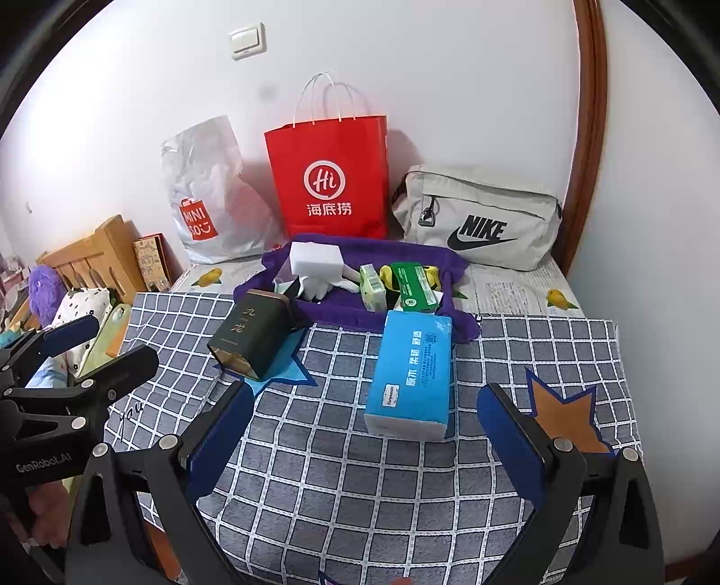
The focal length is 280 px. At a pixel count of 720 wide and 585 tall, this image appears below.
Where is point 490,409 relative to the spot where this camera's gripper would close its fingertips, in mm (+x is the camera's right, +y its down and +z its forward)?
(48, 4, -34)

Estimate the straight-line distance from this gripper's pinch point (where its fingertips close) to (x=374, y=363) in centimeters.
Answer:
25.4

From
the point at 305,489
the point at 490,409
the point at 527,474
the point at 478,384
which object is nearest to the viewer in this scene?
the point at 527,474

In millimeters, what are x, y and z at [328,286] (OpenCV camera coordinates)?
(-64, -34, 469)

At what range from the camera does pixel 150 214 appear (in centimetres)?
70.8

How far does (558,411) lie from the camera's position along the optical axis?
0.954 ft

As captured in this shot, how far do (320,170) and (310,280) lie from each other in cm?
22.8

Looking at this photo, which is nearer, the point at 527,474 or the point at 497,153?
the point at 527,474

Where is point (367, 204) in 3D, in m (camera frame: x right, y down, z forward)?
(0.003, -0.204, 0.531)

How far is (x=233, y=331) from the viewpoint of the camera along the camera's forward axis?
1.152 feet

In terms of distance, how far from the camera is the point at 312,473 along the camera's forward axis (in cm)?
27.0

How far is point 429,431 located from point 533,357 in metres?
0.213

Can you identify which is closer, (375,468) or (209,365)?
(375,468)

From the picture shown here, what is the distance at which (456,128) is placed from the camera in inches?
19.87

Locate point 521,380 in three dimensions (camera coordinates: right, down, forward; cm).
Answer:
(21.9, 10.4, 33.6)

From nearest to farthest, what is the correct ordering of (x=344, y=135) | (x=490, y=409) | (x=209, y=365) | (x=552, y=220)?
(x=490, y=409)
(x=209, y=365)
(x=344, y=135)
(x=552, y=220)

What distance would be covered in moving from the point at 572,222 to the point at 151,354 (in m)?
0.835

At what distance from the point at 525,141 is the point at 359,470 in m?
0.724

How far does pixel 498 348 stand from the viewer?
14.65 inches

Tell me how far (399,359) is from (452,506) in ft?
0.589

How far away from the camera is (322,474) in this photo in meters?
0.269

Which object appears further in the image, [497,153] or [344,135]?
[497,153]

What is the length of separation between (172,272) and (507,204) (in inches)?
43.71

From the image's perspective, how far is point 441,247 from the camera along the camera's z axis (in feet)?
1.701

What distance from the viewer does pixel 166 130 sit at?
1.693 ft

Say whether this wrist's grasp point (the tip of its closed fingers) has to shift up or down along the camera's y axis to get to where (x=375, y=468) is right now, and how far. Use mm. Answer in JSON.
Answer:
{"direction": "down", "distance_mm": 144}

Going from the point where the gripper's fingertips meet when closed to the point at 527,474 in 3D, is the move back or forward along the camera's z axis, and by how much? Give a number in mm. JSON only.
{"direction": "back", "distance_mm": 67}
